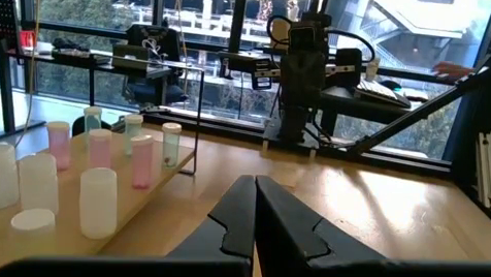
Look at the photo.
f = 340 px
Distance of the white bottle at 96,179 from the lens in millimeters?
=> Estimated at 310 mm.
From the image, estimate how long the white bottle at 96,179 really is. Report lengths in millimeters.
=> 68 mm, roughly.
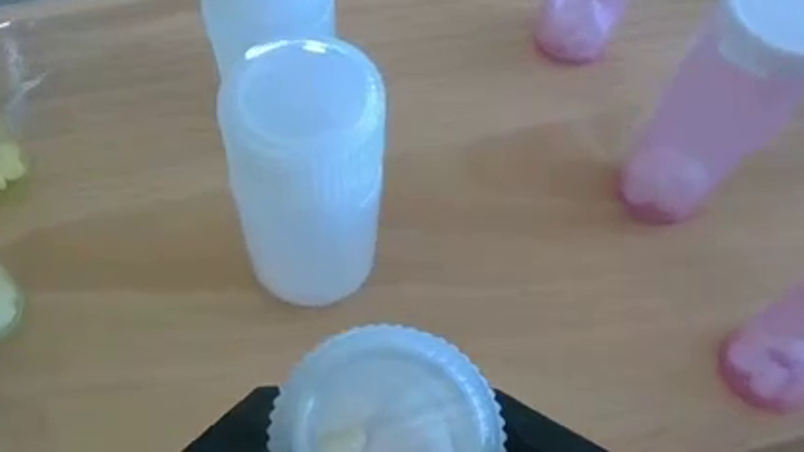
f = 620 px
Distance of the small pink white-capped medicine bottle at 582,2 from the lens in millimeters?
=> Estimated at 180 mm.
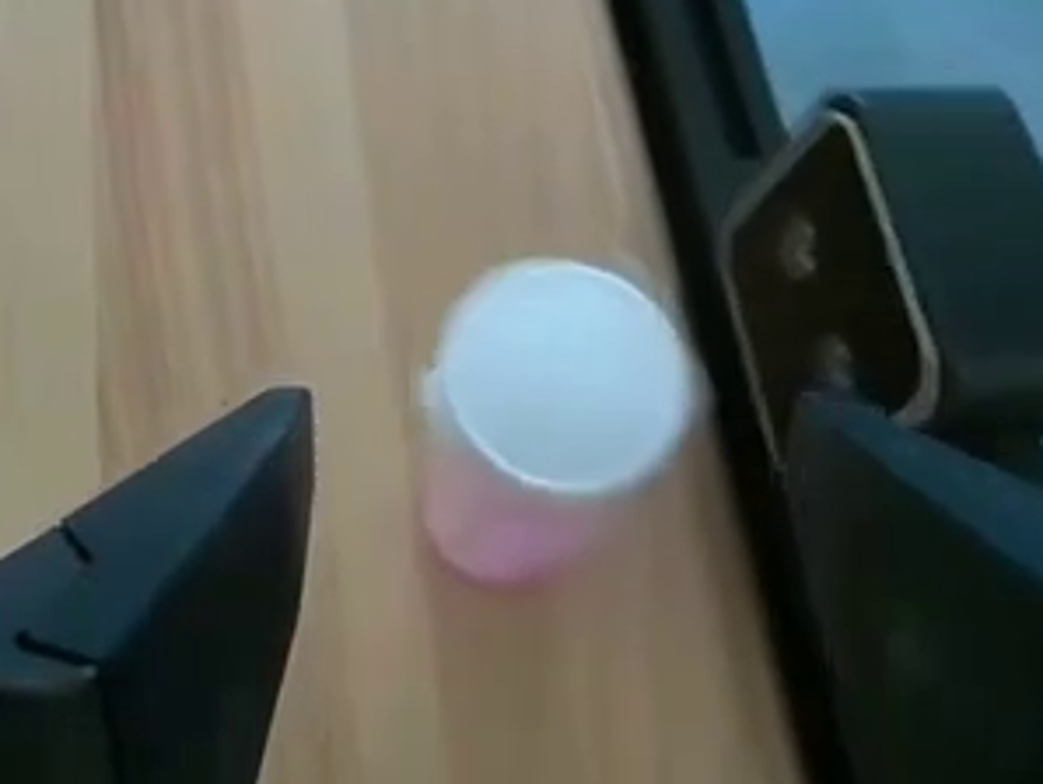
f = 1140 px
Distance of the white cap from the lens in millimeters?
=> Estimated at 123 mm.
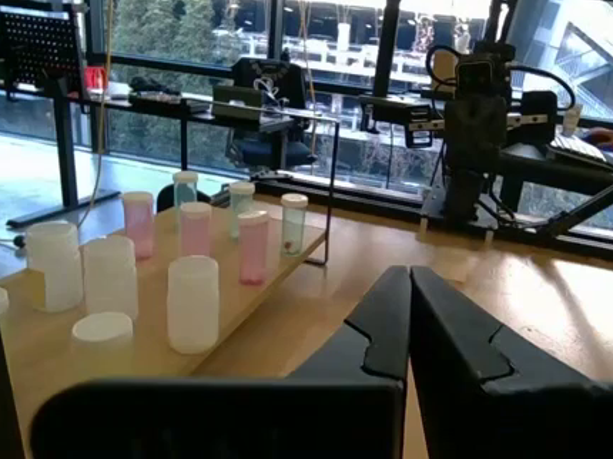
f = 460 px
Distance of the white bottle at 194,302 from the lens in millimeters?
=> Estimated at 312 mm.
